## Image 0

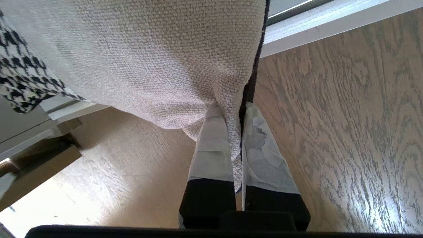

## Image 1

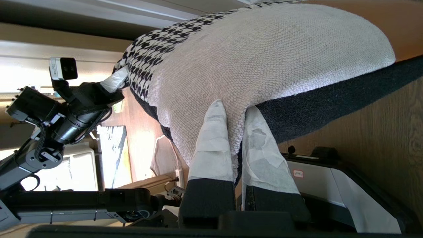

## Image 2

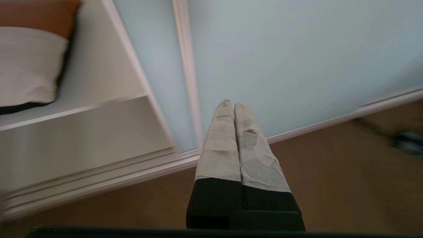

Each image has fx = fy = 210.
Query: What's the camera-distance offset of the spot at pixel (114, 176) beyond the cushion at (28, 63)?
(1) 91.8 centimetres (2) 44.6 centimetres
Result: (2) 44.6 centimetres
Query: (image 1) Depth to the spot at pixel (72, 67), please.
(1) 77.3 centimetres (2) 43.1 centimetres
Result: (2) 43.1 centimetres
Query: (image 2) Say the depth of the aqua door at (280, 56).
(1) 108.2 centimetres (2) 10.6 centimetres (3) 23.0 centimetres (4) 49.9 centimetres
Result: (4) 49.9 centimetres
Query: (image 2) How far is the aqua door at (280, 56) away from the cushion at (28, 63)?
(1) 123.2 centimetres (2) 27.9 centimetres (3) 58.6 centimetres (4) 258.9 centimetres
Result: (3) 58.6 centimetres
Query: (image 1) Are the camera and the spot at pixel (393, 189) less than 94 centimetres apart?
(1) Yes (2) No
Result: (1) Yes
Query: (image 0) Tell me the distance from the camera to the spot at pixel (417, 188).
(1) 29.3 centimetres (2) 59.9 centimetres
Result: (1) 29.3 centimetres
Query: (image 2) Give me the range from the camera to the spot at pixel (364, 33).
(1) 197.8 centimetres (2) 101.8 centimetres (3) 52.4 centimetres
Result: (3) 52.4 centimetres
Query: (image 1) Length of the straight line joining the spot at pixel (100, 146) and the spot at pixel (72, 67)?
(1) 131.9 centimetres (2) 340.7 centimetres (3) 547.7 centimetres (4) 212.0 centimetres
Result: (2) 340.7 centimetres
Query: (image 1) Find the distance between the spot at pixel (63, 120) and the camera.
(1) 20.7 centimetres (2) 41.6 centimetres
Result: (2) 41.6 centimetres
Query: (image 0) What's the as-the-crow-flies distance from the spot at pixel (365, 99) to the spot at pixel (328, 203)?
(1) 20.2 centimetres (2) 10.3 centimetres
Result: (1) 20.2 centimetres
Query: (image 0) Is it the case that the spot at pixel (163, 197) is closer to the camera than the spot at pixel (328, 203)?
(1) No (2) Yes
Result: (1) No
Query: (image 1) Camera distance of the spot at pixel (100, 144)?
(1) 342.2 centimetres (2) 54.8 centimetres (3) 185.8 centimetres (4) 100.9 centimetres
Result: (1) 342.2 centimetres
